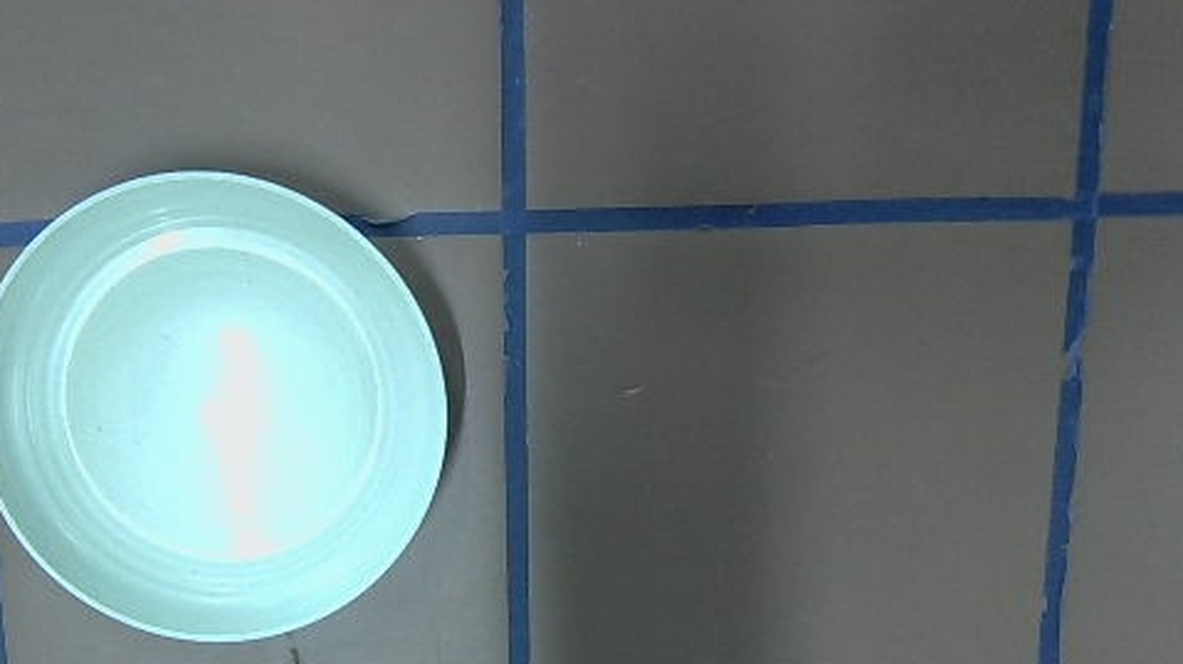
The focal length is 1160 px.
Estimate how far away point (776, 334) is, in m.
0.492
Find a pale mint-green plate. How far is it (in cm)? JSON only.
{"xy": [213, 393], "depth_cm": 49.5}
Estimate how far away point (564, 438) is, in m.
0.502
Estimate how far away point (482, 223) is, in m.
0.485
